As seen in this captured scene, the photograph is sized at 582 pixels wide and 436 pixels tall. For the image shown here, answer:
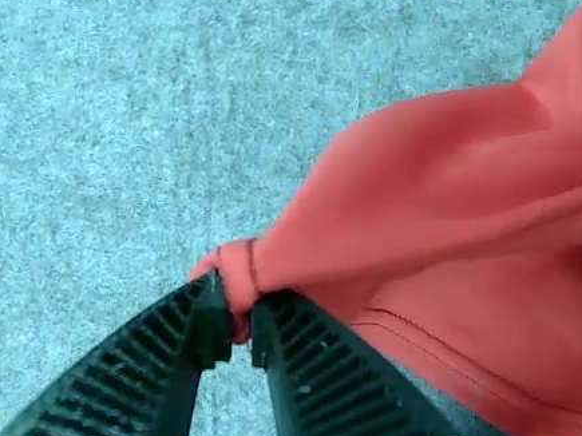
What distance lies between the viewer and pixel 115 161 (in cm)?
28.1

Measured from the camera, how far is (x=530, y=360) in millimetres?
196

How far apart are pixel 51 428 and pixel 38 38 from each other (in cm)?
25.0

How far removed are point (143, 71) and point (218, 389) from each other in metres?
0.147

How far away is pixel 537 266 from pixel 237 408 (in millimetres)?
135

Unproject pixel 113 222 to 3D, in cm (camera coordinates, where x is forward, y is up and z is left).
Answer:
(28.0, -0.2, 8.3)

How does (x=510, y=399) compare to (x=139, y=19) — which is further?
(x=139, y=19)

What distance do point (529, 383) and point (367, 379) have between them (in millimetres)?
118

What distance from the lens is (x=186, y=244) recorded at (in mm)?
270

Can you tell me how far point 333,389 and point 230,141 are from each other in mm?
184

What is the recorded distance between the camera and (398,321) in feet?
0.653

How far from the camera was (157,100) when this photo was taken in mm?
276

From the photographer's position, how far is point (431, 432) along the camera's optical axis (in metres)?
0.089

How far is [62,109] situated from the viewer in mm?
286

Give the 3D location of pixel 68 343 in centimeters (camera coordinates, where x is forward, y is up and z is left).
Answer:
(28.1, -5.8, 10.3)

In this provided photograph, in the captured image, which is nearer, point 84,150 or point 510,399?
point 510,399

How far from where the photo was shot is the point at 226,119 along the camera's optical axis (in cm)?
26.9

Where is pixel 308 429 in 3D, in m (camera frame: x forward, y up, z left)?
(0.091, -0.031, -0.002)

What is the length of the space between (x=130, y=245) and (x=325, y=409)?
0.200m

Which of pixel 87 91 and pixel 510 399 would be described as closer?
pixel 510 399

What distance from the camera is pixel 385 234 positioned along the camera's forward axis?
148 millimetres
